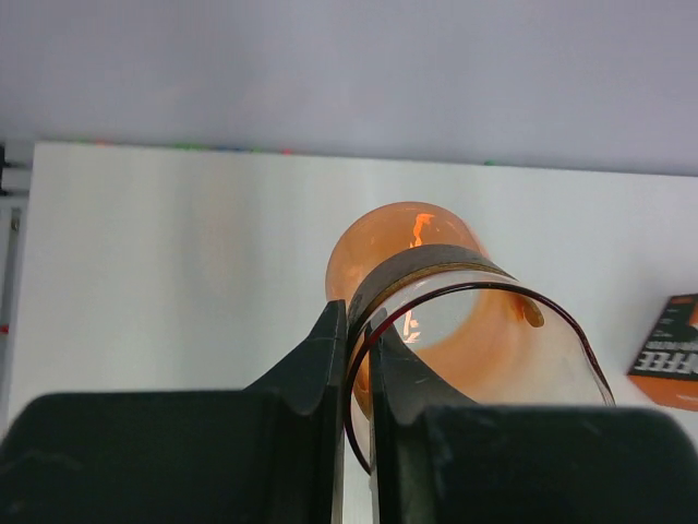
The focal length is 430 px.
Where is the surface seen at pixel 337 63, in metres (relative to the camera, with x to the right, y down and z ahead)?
(-0.013, -0.153, 0.327)

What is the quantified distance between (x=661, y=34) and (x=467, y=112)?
0.154 meters

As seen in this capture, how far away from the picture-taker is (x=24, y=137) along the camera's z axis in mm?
416

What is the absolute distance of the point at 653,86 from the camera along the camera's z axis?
0.373m

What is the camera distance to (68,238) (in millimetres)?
406

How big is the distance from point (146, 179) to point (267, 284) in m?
0.163

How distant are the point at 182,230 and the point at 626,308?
531mm

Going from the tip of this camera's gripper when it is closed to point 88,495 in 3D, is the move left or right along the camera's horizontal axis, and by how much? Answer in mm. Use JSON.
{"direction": "left", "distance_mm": 19}

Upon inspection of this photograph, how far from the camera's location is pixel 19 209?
1.344 feet

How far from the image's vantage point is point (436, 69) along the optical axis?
0.337m

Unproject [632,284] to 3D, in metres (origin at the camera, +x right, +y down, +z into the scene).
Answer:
(0.353, 0.028, 0.537)

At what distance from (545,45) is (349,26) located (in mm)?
147

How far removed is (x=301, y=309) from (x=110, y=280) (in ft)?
0.610

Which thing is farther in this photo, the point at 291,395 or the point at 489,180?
the point at 489,180

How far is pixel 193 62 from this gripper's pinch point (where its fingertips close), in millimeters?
268

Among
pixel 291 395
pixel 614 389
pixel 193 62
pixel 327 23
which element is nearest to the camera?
pixel 291 395

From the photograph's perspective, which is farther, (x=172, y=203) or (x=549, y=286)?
(x=549, y=286)

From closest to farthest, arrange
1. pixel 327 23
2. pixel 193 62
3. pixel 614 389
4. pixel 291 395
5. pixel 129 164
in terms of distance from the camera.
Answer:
1. pixel 291 395
2. pixel 327 23
3. pixel 193 62
4. pixel 129 164
5. pixel 614 389

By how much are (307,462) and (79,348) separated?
0.420m

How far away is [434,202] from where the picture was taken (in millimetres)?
497

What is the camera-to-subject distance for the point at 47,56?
0.305m

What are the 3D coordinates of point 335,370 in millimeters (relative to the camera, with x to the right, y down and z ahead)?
(-4, 24, 93)

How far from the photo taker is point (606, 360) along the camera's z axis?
50.8 cm

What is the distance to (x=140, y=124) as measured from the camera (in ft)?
1.324

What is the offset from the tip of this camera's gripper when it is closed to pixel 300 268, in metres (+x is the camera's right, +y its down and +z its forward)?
(-0.058, -0.014, 0.300)

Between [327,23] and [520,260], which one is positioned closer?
[327,23]

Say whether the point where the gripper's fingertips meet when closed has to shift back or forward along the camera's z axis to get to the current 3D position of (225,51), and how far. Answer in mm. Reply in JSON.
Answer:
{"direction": "forward", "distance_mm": 158}
